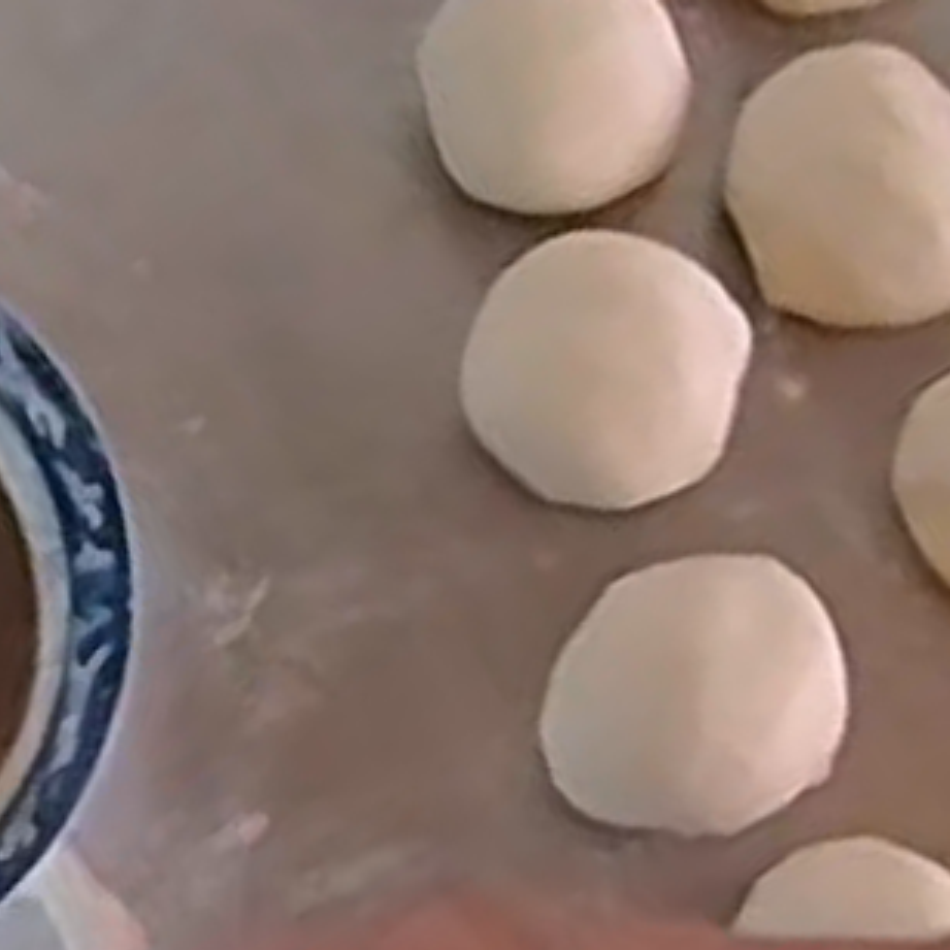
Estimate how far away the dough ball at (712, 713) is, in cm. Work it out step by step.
Edge pixels: (541, 702), (849, 702)
Physical span: about 6.9 cm
Apparent span = 849 - 541 = 308 px
Focal length: about 2270 px
Distance = focal length * physical span / apparent span = 2270 * 6.9 / 308 = 50.9 cm
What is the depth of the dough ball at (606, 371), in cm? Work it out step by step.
Edge pixels: (459, 368), (749, 368)
Physical span: about 6.7 cm
Apparent span = 749 - 459 = 290 px
Distance = focal length * physical span / apparent span = 2270 * 6.7 / 290 = 52.4 cm
